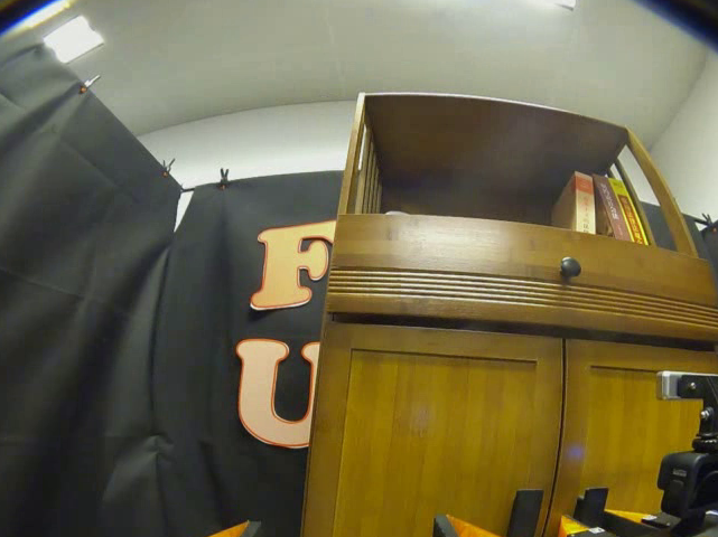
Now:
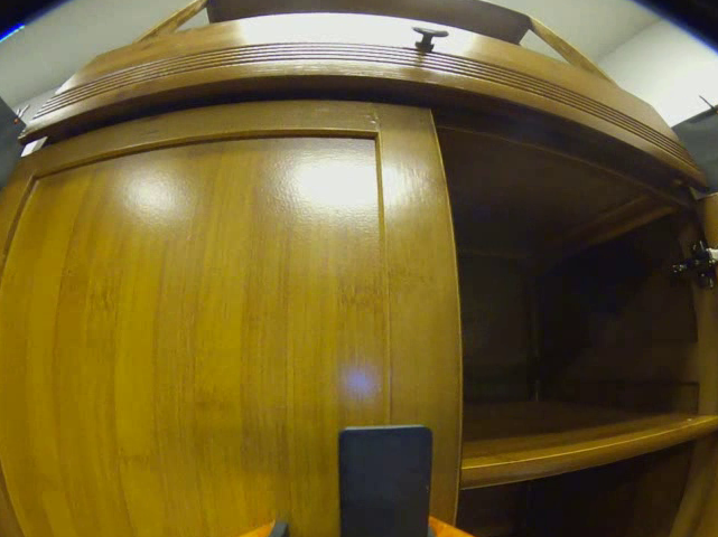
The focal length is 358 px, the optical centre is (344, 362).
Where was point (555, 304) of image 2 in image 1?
hidden
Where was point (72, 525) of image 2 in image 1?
[378, 530]
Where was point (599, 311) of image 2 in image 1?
hidden
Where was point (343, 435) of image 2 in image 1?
[519, 492]
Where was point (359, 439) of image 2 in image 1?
[524, 493]
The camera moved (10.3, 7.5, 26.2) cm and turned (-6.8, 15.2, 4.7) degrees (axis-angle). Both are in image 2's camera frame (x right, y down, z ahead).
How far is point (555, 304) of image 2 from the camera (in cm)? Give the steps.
Same point in image 1: hidden, so can't triangulate
Estimated depth ≈ 44.4 cm
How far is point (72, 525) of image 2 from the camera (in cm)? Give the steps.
Same point in image 1: (378, 530)
Lens distortion: too large to triangulate
Estimated depth ≈ 13.5 cm
